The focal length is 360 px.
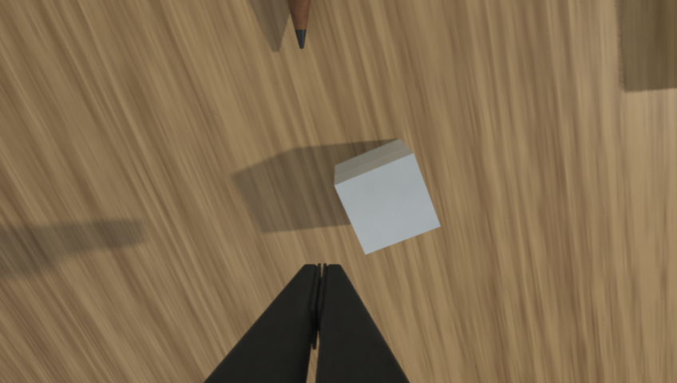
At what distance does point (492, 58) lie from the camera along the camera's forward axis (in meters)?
0.17

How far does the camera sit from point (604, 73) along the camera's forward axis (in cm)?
17.4

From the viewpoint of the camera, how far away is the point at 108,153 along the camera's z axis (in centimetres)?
18.8

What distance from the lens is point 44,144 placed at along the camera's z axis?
0.19 meters

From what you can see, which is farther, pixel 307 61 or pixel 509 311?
pixel 509 311

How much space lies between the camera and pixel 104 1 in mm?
165

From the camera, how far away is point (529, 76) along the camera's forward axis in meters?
0.17

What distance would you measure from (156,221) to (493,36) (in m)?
0.20

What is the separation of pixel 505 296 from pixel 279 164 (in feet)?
0.51

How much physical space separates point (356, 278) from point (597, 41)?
0.17 metres

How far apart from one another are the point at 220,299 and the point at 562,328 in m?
0.21

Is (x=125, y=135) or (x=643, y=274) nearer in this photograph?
(x=125, y=135)

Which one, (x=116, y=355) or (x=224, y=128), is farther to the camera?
(x=116, y=355)

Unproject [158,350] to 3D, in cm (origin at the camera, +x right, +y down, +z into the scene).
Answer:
(-11.5, 10.2, 22.8)

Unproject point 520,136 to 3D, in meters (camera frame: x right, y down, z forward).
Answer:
(0.094, -0.028, 0.184)

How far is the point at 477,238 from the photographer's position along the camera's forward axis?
0.20 meters

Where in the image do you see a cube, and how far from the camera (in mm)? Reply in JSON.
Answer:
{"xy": [385, 196], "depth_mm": 156}

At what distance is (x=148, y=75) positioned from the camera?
0.575 feet
